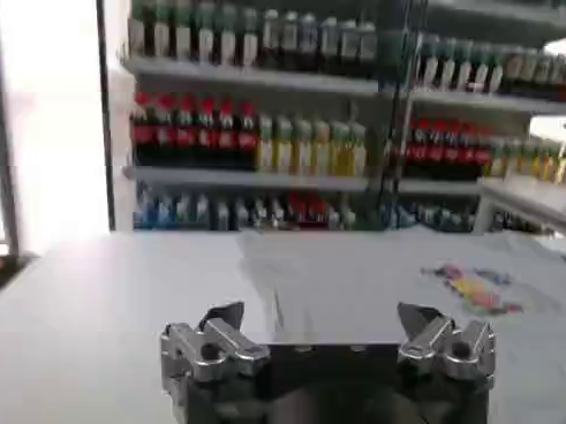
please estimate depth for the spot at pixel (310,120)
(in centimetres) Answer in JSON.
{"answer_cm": 149.3}

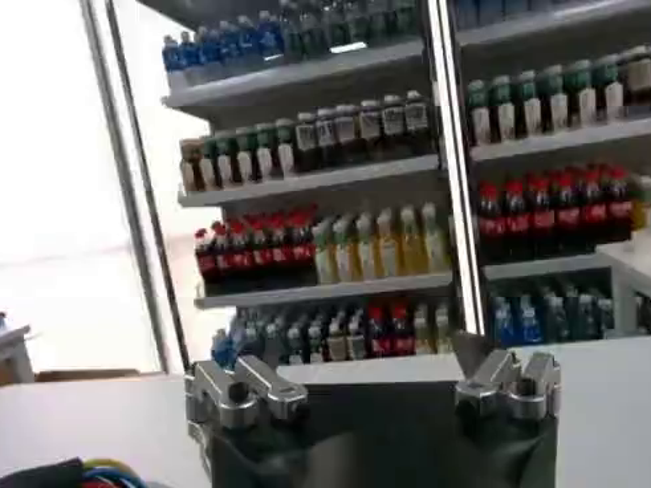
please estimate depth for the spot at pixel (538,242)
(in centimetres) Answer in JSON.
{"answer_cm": 129.6}

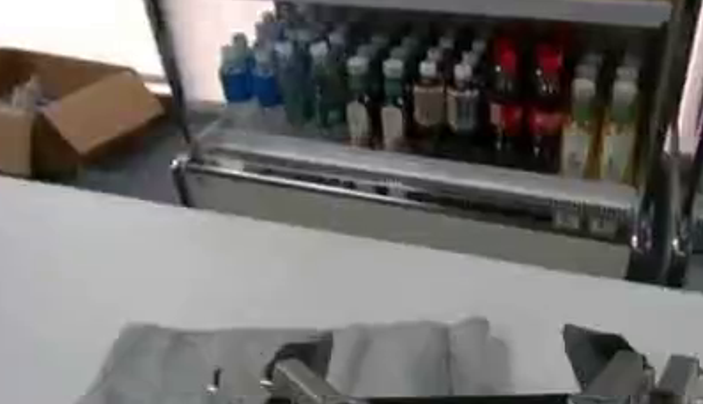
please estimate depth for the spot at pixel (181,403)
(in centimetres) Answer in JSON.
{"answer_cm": 26.1}

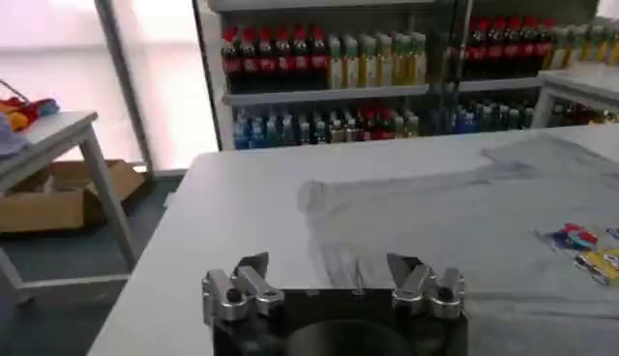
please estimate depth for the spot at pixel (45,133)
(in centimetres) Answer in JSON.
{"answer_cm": 82.3}

